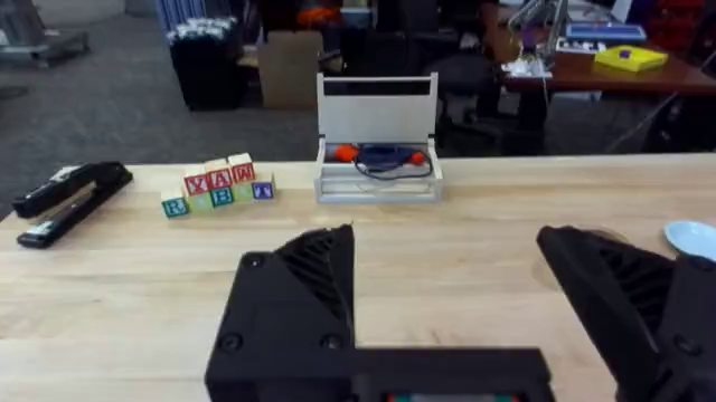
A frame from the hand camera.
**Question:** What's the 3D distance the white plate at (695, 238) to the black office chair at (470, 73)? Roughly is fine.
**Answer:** 1742 mm.

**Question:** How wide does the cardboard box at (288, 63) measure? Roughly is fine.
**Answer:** 444 mm.

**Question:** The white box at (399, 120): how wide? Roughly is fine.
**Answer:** 182 mm.

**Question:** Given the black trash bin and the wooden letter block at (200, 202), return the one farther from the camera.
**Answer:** The black trash bin.

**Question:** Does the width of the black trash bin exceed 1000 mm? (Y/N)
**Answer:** N.

